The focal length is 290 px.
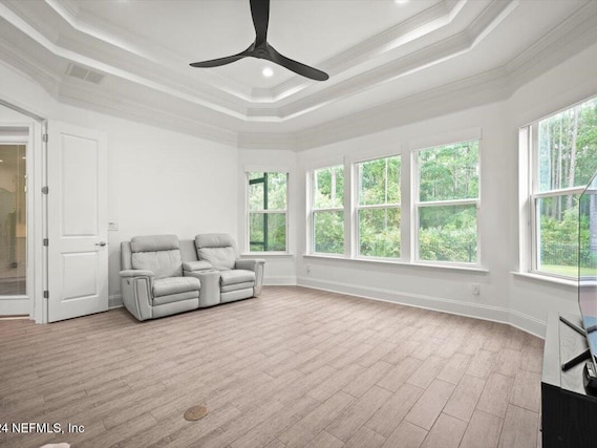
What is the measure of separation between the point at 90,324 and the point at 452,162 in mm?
4908

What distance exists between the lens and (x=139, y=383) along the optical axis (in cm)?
213

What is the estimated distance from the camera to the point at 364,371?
225 centimetres

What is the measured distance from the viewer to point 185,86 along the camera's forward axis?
4.12 meters

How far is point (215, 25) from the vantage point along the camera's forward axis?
3.09m

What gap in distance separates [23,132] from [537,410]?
19.8 ft

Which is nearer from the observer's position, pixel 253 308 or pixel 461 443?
pixel 461 443

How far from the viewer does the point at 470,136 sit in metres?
3.58

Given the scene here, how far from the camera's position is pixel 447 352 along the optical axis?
2.58 meters

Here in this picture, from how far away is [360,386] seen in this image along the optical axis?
2.04m

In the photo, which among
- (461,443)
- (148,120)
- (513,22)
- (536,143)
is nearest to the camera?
(461,443)

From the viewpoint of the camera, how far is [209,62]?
2.83 metres

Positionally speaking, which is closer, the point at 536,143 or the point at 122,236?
the point at 536,143

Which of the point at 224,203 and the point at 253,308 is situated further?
the point at 224,203

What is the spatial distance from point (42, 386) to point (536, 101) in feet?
16.4

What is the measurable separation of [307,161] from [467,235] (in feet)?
9.86

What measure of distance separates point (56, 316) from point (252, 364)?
2734mm

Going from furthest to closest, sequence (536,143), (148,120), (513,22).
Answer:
(148,120) → (536,143) → (513,22)

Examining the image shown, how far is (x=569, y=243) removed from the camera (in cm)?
275

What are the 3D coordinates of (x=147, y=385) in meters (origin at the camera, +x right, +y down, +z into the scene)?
(-1.08, 1.16, 2.10)

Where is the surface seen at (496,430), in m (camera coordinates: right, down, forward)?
(1.11, 1.15, 1.59)

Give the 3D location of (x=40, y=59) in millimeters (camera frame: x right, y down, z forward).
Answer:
(-2786, -1782, 3189)

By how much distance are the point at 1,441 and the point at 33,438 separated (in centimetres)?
15
